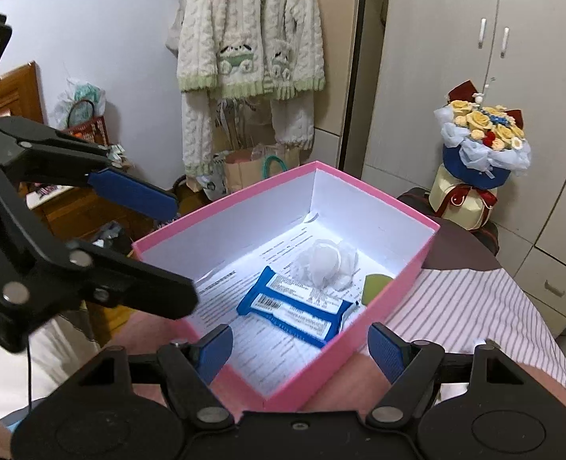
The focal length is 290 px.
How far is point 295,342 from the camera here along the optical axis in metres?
0.309

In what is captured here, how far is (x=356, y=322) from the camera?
0.215m

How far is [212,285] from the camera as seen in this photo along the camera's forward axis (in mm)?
368

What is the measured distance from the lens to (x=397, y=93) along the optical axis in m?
0.859

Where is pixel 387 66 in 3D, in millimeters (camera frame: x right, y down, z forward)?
(335, -555, 833)

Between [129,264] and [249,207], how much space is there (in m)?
0.287

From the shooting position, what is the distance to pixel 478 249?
1.575ft

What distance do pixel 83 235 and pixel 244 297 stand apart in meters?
1.051

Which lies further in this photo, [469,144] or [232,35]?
[232,35]

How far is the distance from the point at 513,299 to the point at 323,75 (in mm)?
983

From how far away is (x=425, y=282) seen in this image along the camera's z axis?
1.273 feet

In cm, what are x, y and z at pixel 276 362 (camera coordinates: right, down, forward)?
(-0.8, 13.8, 28.9)

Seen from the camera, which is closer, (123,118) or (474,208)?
(474,208)

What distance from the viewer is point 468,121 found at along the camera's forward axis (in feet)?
1.834

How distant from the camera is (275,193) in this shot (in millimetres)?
397

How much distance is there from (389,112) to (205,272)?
85.1 cm

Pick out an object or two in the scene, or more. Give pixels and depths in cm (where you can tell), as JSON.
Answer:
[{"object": "green sponge", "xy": [376, 286]}, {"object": "flower bouquet", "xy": [484, 141], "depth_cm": 53.8}, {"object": "blue packet", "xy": [295, 312], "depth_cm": 32.0}, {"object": "striped bed sheet", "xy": [474, 312], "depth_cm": 34.4}, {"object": "white mesh puff", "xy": [324, 265]}]

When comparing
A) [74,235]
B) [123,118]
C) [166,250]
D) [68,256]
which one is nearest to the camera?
[68,256]
